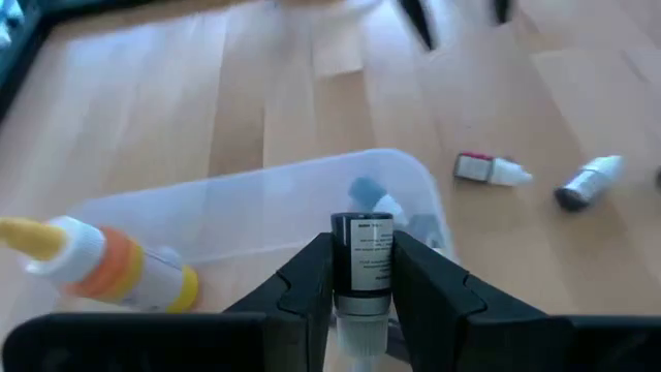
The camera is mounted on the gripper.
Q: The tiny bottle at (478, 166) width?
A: My estimate is 0.7 inches.
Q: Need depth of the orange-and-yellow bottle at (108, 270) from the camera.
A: It's roughly 6.5 inches from the lens.
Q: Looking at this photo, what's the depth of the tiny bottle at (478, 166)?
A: Its depth is about 8.9 inches.
